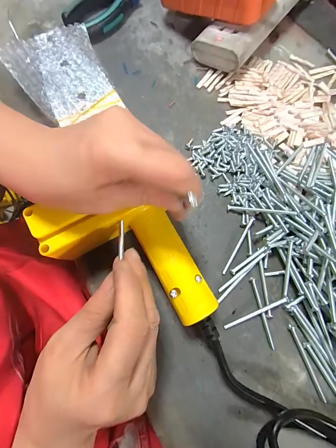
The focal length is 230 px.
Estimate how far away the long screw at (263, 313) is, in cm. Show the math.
Edges: (252, 277), (274, 350)
True span ≈ 6.8 cm
Apparent span = √((274 - 252)² + (350 - 277)²) = 76 px
Depth = focal length × true span / apparent span = 230 × 6.8 / 76 = 20.6 cm
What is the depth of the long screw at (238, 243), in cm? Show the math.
Edges: (253, 217), (223, 275)
True span ≈ 6.3 cm
Apparent span = √((253 - 223)² + (275 - 217)²) = 65 px
Depth = focal length × true span / apparent span = 230 × 6.3 / 65 = 22.3 cm
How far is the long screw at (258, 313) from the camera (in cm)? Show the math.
Edges: (224, 328), (287, 299)
True span ≈ 6.2 cm
Apparent span = √((287 - 224)² + (328 - 299)²) = 69 px
Depth = focal length × true span / apparent span = 230 × 6.2 / 69 = 20.7 cm
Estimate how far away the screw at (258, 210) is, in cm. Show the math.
Edges: (227, 208), (296, 214)
True span ≈ 6.7 cm
Apparent span = √((296 - 227)² + (214 - 208)²) = 69 px
Depth = focal length × true span / apparent span = 230 × 6.7 / 69 = 22.3 cm
